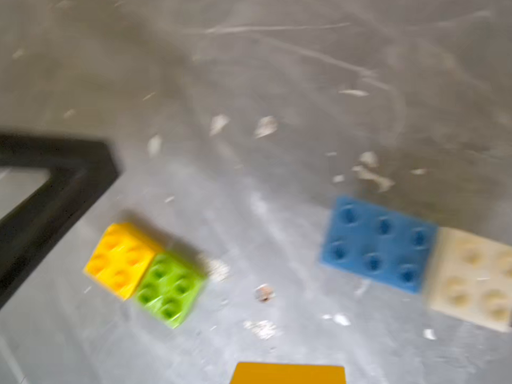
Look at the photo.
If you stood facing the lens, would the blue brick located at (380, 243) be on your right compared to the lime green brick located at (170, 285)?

no

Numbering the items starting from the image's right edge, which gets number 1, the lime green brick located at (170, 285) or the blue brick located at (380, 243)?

the blue brick

